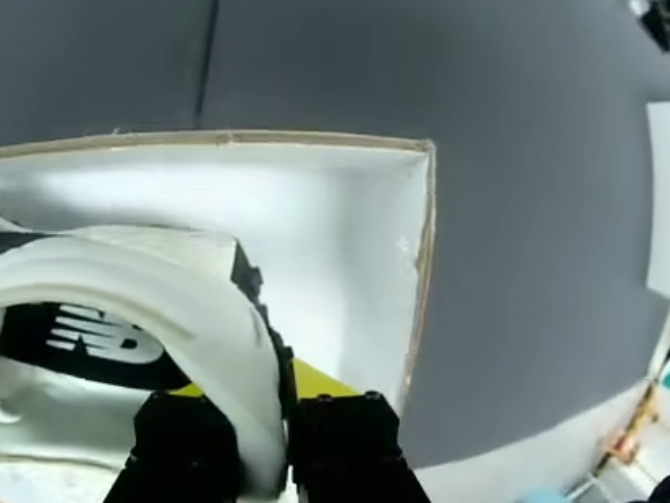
Tell me how far it is between the spot at pixel x=213, y=4 and the spot at pixel x=318, y=271. Measure in inches. No need to be exact.
=> approximately 8 inches
What depth does the camera see the spot at pixel x=466, y=362 at, in inches? No need to be exact.
=> approximately 12 inches
how far apart the spot at pixel x=323, y=61 and the spot at pixel x=466, y=362
Measure in inches. No need to be exact.
=> approximately 12 inches
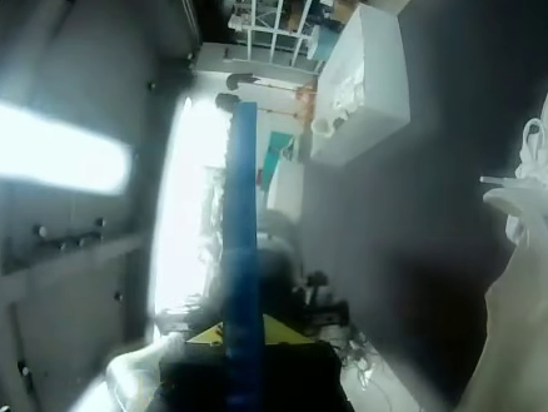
Tell me how far it is between the spot at pixel x=344, y=173 and the spot at pixel x=44, y=266. Measure in inches. No need to be exact.
=> approximately 131 inches
What depth does the camera see the spot at pixel x=44, y=266 at, in inches? No need to be exact.
=> approximately 86 inches
how far apart the spot at pixel x=121, y=192 and the spot at pixel x=312, y=105
Measure in inches. No need to be exact.
=> approximately 151 inches
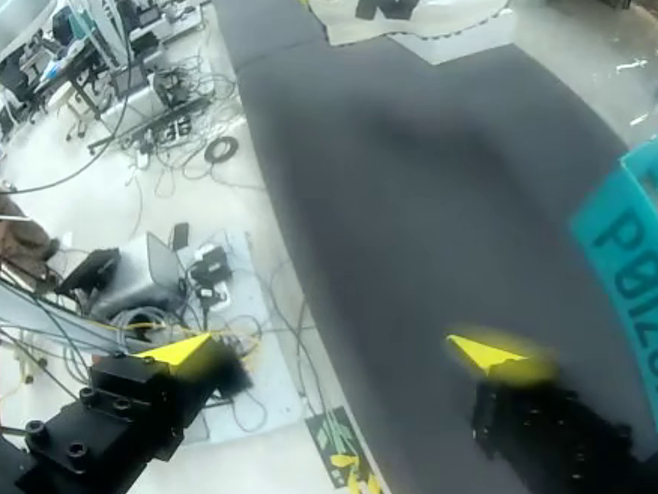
Tell me how far it is between the spot at pixel x=388, y=296 and the spot at pixel x=322, y=382. Measure in inches. No need to be exact.
=> approximately 30 inches
What depth does the camera see the spot at pixel x=322, y=382 at, in inches? No need to be exact.
=> approximately 41 inches
how far apart the spot at pixel x=490, y=173 and the spot at pixel x=353, y=274
Measure in inches. No need to be exact.
=> approximately 11 inches
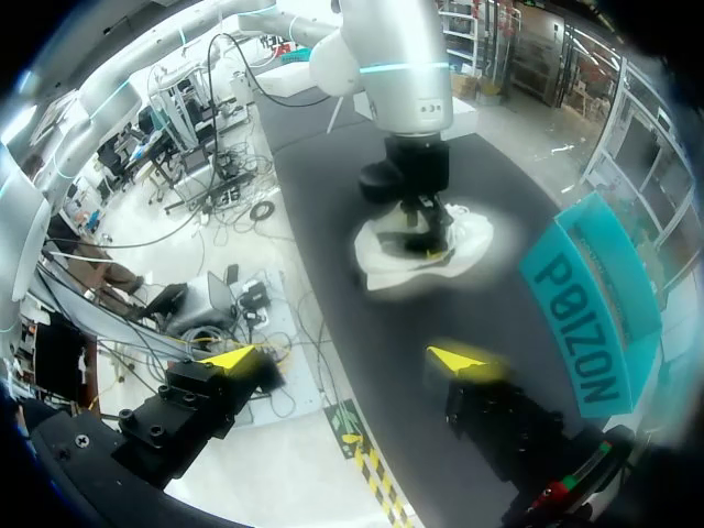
Tell me how far it is between the spot at pixel x=397, y=297 and the spot at pixel x=536, y=230. Measure in inches. No need to be exact.
=> approximately 16 inches
What depth does the camera see the spot at pixel x=536, y=230 at, in inches? No need to be exact.
=> approximately 17 inches
how far apart the spot at pixel x=416, y=77 and the spot at pixel x=264, y=307
Measure in inches. No need to be exact.
=> approximately 45 inches
